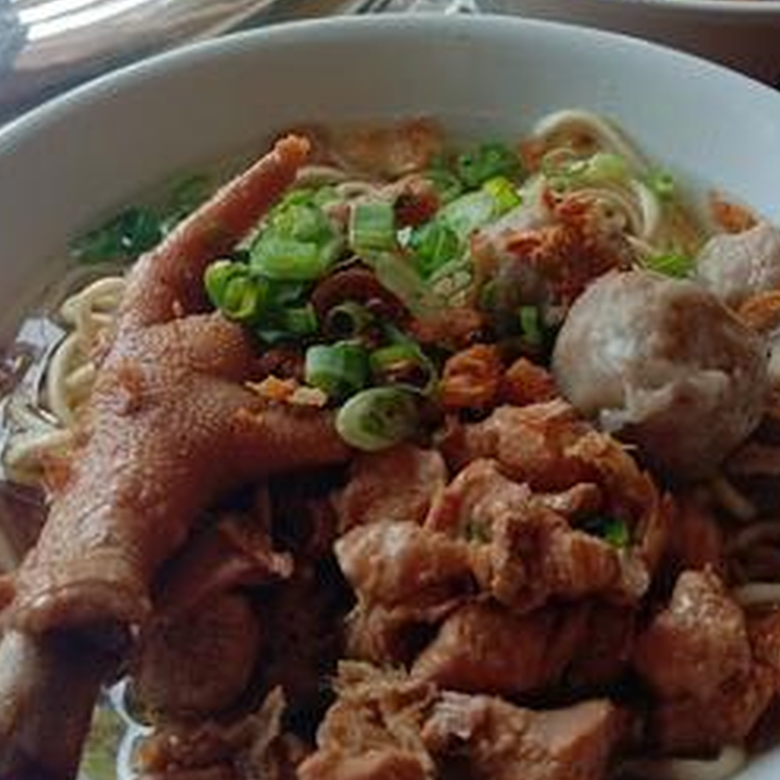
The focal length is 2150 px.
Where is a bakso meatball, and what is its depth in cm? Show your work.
Position in the image: (661, 371)
Edges: (576, 301), (743, 437)
Size in pixels = sqrt((743 - 576)**2 + (437 - 301)**2) = 215 px
Actual size ~ 3.3 cm
Depth = focal length * actual size / size in pixels = 2150 * 3.3 / 215 = 33.0 cm
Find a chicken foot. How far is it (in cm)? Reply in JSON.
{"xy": [127, 503], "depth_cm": 31.9}
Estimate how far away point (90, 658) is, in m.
0.305
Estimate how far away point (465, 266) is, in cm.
36.5
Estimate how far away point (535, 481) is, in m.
0.328
